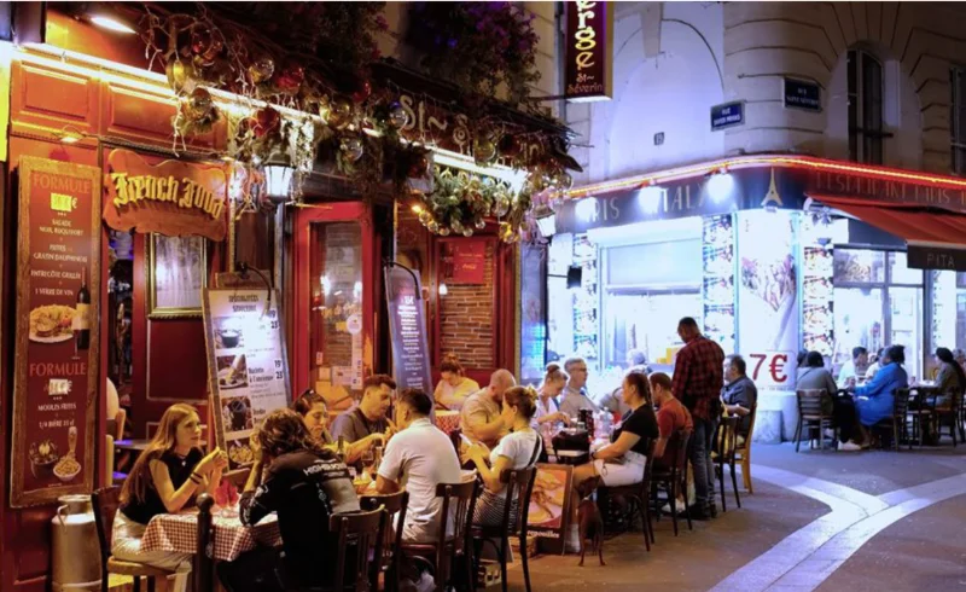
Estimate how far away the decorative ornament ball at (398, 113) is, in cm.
885.2
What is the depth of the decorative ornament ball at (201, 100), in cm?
678.1
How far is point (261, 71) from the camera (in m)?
7.15
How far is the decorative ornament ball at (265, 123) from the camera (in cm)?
754.7
